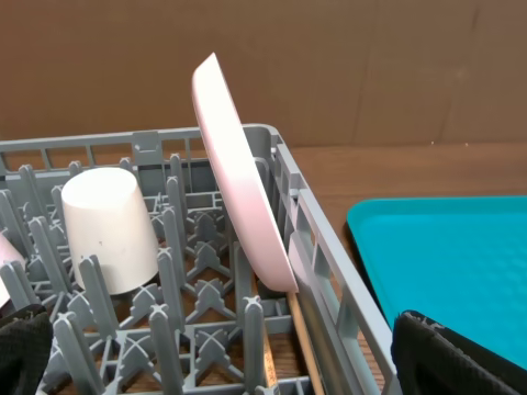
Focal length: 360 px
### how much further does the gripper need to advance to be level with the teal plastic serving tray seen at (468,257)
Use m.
around 0.216 m

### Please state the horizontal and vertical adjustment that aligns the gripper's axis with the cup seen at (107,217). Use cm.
left 8.4 cm / down 5.3 cm

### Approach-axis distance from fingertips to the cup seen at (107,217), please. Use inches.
around 6.0 in

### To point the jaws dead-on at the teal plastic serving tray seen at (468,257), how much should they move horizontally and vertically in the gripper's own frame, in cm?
right 24.0 cm / down 13.2 cm

